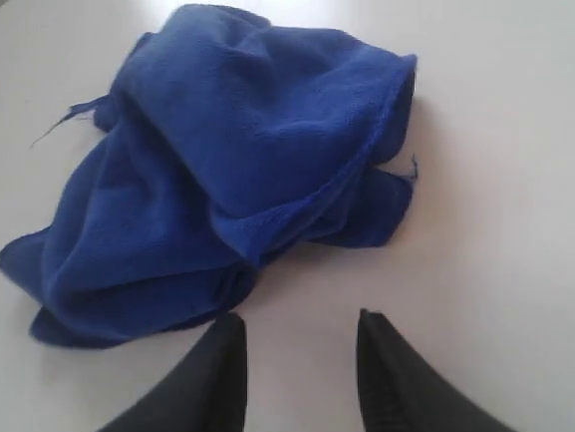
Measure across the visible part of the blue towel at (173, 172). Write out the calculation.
Actual span ≈ 23.0 cm
Edge pixels: (7, 245), (414, 68)
Span in the image = √((414 - 7)² + (245 - 68)²) = 444 px
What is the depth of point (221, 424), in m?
0.114
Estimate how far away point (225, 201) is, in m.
0.181
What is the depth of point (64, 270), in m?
0.207
